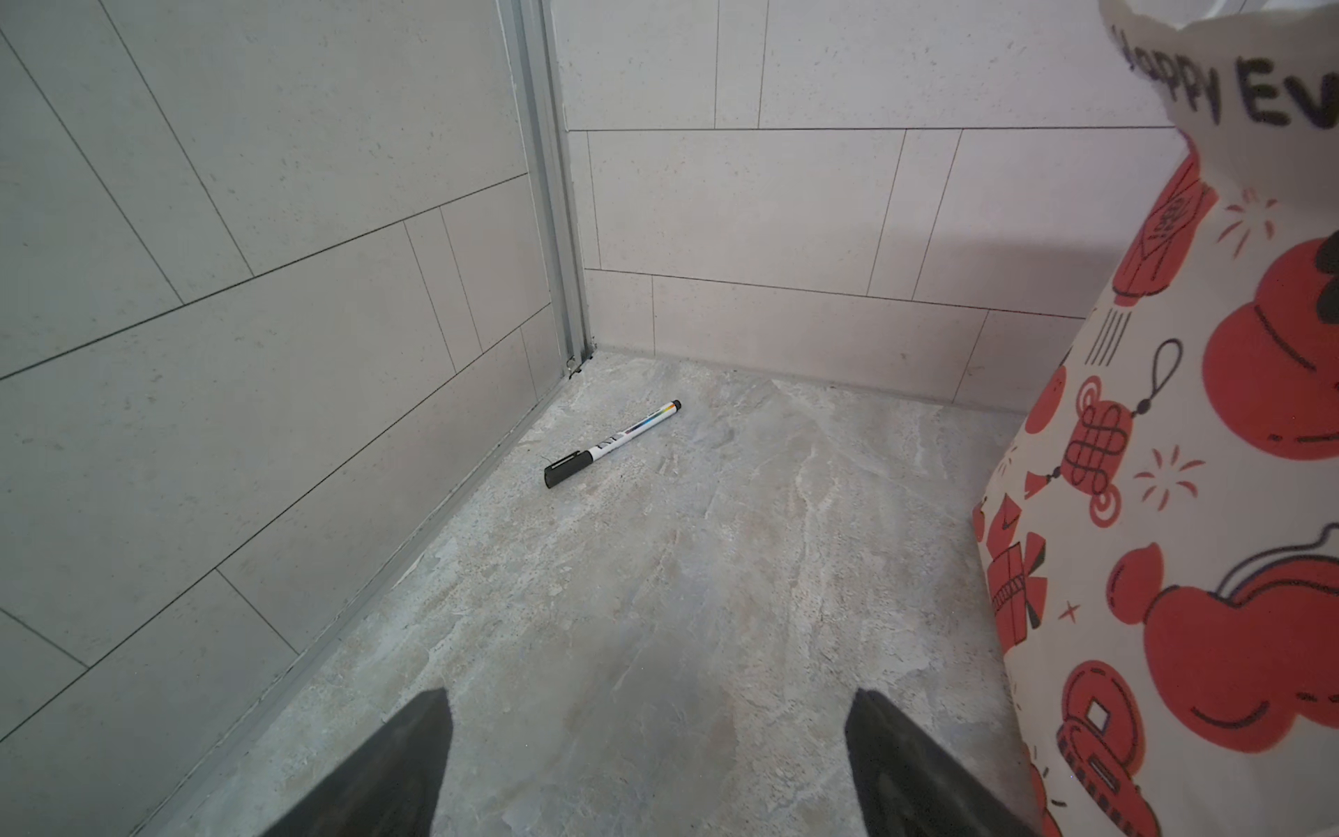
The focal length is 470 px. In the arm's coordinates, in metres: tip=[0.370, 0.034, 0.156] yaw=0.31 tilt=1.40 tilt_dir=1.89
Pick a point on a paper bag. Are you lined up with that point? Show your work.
Paper bag: at (1195, 508)
Spot straight below the gripper: below the image
Gap right in the image ~ 0.169 m
Gap up in the image ~ 0.057 m
Image right, in the arm's axes = (cos(yaw), sin(yaw)) = (cos(0.31), sin(0.31)) = (0.952, 0.305)
Image up, in the arm's axes = (-sin(yaw), cos(yaw)) = (-0.305, 0.952)
Move = gap right * image right + gap up * image up = 0.169 * (0.952, 0.305) + 0.057 * (-0.305, 0.952) = (0.144, 0.106) m
Goal = tip + move = (0.370, 0.034) + (0.144, 0.106) = (0.514, 0.140) m
Length of the move = sqrt(0.144**2 + 0.106**2) = 0.179 m
Lined up (within 0.02 m)? 0.179 >= 0.02, so no
